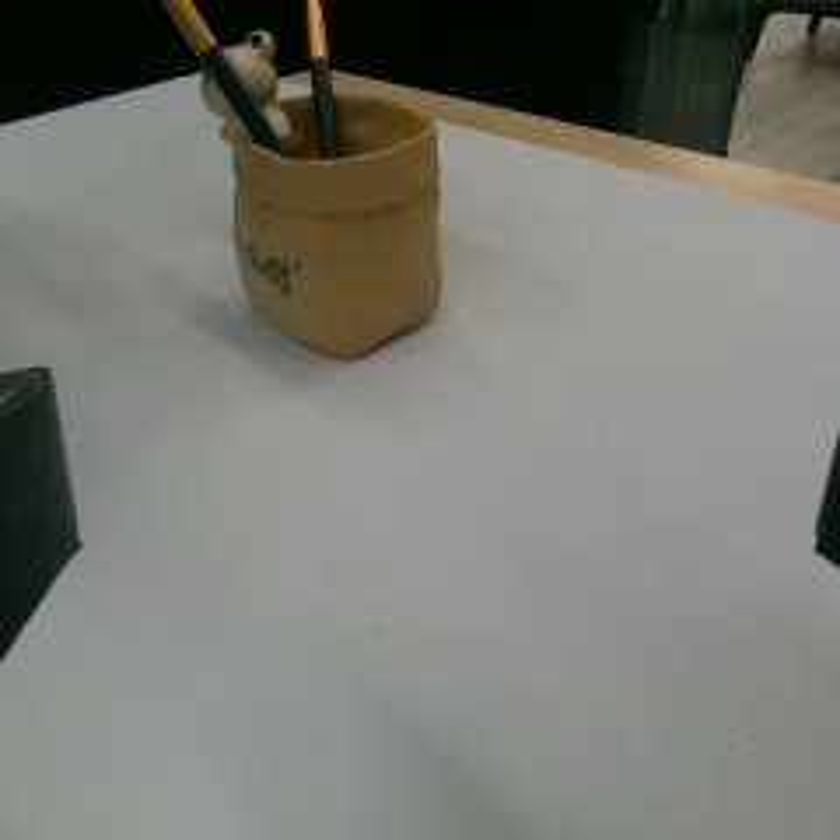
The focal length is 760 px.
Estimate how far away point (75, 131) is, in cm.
53.9
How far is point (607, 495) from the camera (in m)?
0.23
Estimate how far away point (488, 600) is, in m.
0.20
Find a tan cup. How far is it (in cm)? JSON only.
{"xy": [337, 218], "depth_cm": 25.3}
